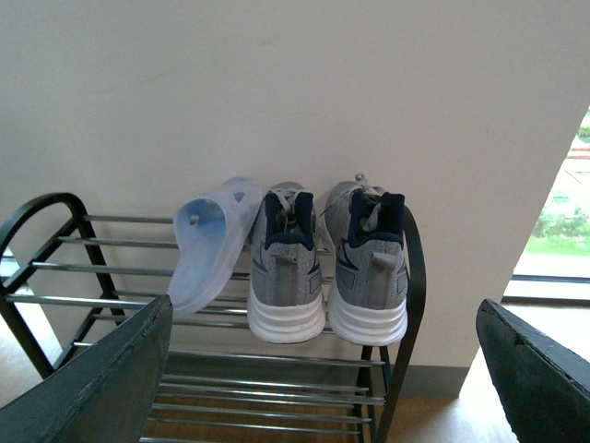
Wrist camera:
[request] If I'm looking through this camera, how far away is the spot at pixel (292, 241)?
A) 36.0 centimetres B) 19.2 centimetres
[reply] A
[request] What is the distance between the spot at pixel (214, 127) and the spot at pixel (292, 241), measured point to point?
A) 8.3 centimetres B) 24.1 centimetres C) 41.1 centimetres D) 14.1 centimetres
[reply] B
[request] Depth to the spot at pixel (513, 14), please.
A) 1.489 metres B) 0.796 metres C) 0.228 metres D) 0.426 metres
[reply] D
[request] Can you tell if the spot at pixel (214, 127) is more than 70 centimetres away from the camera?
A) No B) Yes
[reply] A
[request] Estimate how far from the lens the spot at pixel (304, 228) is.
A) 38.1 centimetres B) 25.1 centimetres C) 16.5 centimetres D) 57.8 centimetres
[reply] A
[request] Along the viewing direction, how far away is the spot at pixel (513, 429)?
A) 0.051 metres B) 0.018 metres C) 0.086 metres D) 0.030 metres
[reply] C
